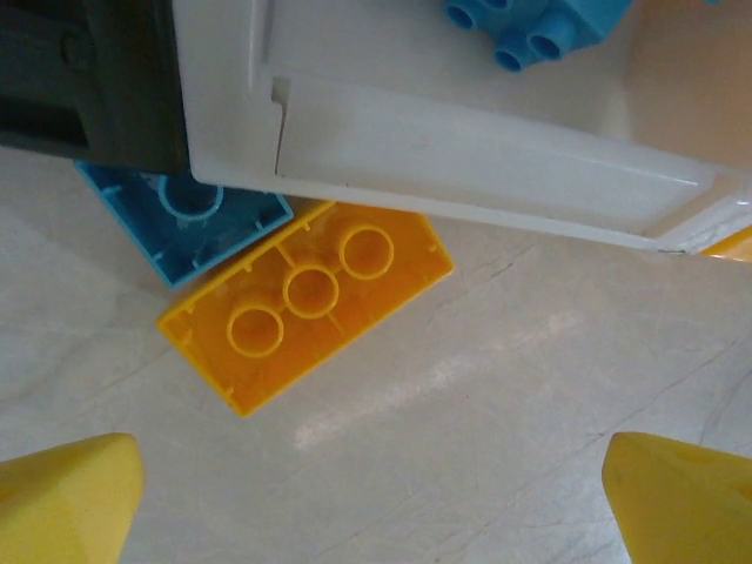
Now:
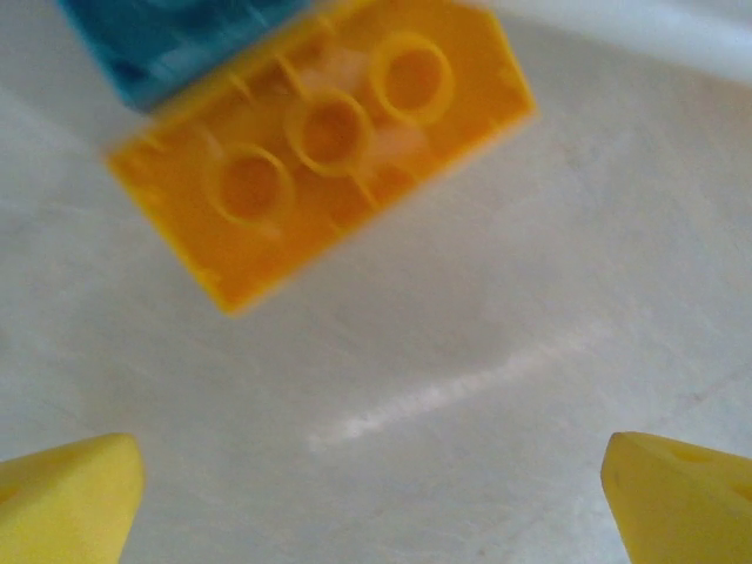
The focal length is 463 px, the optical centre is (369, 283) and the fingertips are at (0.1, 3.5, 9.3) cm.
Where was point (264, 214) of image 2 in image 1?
[265, 347]
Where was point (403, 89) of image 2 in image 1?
[359, 257]
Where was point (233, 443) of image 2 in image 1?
[242, 490]
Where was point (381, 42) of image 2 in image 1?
[342, 229]
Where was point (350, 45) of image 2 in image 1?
[322, 233]
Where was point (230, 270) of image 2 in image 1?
[241, 386]
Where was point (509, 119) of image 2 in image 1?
[437, 275]
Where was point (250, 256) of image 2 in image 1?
[256, 375]
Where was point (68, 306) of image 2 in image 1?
[116, 398]
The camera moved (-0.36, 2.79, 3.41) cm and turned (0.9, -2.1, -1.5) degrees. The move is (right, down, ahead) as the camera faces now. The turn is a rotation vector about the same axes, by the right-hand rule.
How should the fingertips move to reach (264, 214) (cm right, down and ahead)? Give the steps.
In image 1: (265, 347)
Lens distortion: small
Without the rotation = (265, 347) rotated by (-0.9, 2.1, 1.5) degrees = (281, 351)
Parallax in y = 351 − 214 = 137 px
Pixels from centre = 351 − 283 = 68 px
Depth = (focal length × move down − pixels from centre × move ahead) / parallax = (463 × 2.79 − 68 × 3.41) / 137 = (1291.77 − 231.88) / 137 = 1059.89 / 137 = 7.7 cm
Right of the camera = (x − centre x) × depth / focal length = (264 − 369) × 7.7 / 463 = -1.7 cm
Down from the camera = (y − centre y) × depth / focal length = (214 − 283) × 7.7 / 463 = -1.1 cm
Offset = (right, down, depth) − fingertips = (-1.7, -1.1, 7.7) − (0.1, 3.5, 9.3) = (-1.8, -4.6, -1.6) cm
Between the fingers? no
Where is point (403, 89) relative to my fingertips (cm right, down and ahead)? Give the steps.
In image 1: (359, 257)
Lens distortion: small
Without the rotation = (359, 257) rotated by (-0.9, 2.1, 1.5) degrees = (377, 264)
Parallax in y = 264 − 89 = 175 px
Pixels from centre = 264 − 283 = -19 px
Depth = (focal length × move down − pixels from centre × move ahead) / parallax = (463 × 2.79 − (-19) × 3.41) / 175 = (1291.77 − (-64.79)) / 175 = 1356.56 / 175 = 7.8 cm
Right of the camera = (x − centre x) × depth / focal length = (403 − 369) × 7.8 / 463 = 0.6 cm
Down from the camera = (y − centre y) × depth / focal length = (89 − 283) × 7.8 / 463 = -3.3 cm
Offset = (right, down, depth) − fingertips = (0.6, -3.3, 7.8) − (0.1, 3.5, 9.3) = (0.5, -6.8, -1.5) cm
Between the fingers? no
